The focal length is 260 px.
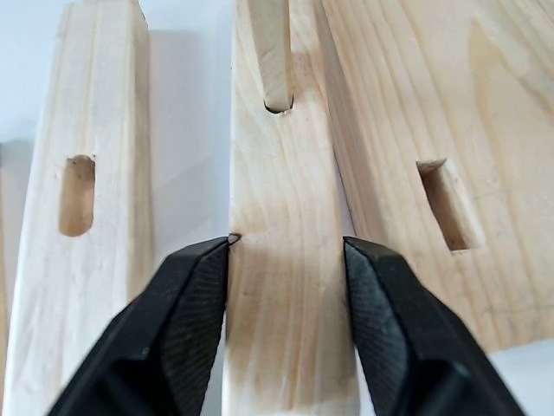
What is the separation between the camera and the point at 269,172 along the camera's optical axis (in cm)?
9.9

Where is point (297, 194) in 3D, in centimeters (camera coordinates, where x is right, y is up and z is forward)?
(0.5, 1.2, 9.7)

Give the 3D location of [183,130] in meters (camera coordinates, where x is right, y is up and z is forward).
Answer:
(-0.051, 0.049, 0.133)

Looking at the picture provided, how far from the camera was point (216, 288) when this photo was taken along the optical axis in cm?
8.2

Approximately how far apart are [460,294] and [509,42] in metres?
0.142

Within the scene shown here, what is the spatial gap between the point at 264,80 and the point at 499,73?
0.117m

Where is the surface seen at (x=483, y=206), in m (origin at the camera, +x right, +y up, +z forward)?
(0.076, 0.008, 0.100)

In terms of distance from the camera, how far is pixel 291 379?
0.077 m

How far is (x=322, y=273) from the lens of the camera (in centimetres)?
8.5

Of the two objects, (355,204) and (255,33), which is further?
(355,204)

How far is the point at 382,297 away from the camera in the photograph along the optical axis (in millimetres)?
63

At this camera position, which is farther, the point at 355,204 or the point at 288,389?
the point at 355,204

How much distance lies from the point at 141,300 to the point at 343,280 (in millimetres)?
57

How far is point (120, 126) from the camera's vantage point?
0.108 m

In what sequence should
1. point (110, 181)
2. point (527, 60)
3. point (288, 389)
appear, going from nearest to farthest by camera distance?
point (288, 389)
point (110, 181)
point (527, 60)

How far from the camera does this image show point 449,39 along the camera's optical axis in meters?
0.132

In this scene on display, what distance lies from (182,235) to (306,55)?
0.094 meters

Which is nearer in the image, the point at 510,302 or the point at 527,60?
the point at 510,302

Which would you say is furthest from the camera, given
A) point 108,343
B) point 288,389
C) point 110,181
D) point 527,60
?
point 527,60

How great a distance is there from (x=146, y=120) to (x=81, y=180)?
43mm

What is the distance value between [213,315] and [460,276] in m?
0.084

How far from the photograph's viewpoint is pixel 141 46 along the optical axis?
13.5cm

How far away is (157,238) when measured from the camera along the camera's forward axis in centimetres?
11.4
